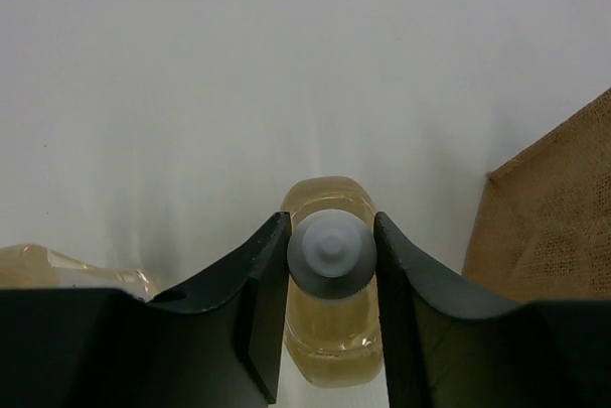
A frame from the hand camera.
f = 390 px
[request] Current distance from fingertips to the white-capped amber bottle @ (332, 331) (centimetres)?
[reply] 4.4
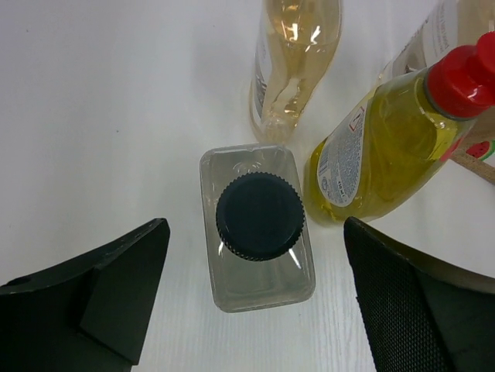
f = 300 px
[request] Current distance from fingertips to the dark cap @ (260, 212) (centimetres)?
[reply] 3.4
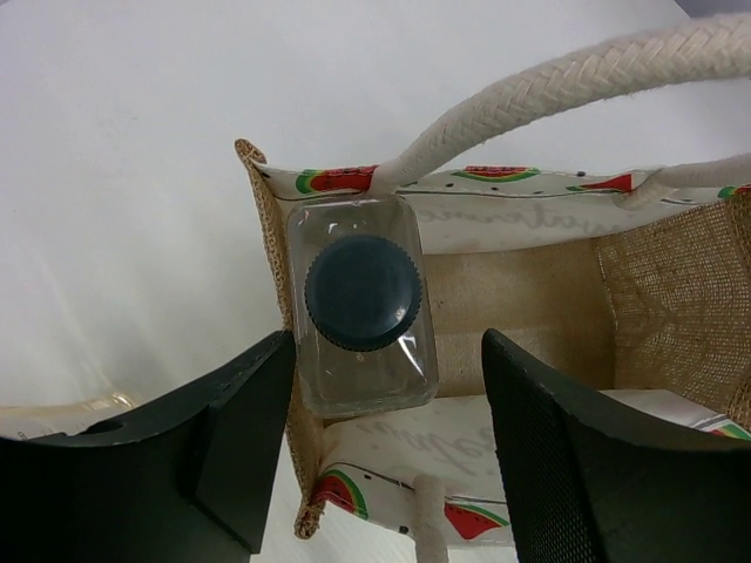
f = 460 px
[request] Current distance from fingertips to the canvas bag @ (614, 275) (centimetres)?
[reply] 22.1
